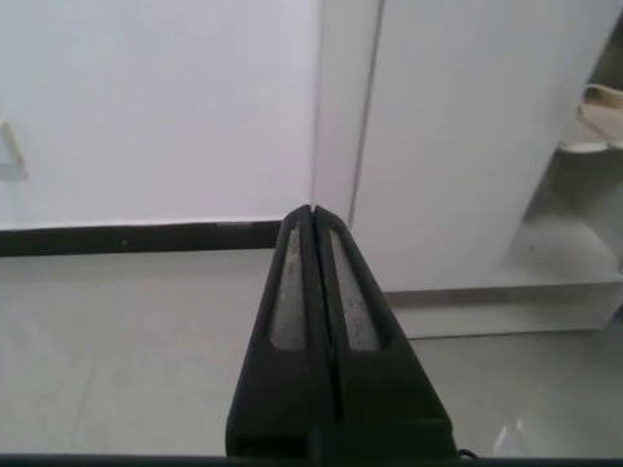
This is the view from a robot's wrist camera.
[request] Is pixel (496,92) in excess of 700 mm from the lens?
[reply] No
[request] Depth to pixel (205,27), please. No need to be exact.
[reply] ~667 mm
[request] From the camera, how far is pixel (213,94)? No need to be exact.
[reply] ~732 mm
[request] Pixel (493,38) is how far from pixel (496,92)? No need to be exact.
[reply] ~64 mm
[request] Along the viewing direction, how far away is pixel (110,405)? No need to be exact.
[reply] ~665 mm
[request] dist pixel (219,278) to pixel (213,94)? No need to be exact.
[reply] ~370 mm
